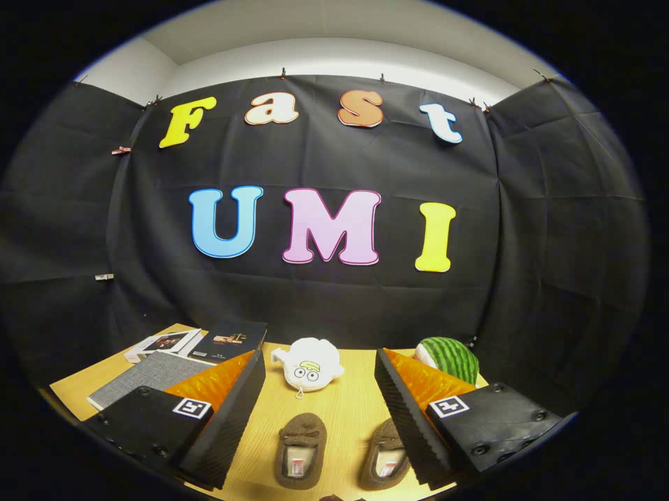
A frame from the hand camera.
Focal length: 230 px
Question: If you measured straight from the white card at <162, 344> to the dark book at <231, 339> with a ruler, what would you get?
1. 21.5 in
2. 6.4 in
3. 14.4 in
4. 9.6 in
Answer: 4

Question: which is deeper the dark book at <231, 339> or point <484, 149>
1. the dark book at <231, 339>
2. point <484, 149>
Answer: 2

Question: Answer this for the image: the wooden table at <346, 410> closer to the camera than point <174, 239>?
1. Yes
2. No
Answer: 1

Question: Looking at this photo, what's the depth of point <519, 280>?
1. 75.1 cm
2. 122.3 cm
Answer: 1

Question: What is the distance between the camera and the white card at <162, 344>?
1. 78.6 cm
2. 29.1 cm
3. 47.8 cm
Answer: 3

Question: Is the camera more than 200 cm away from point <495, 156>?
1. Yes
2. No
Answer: 2

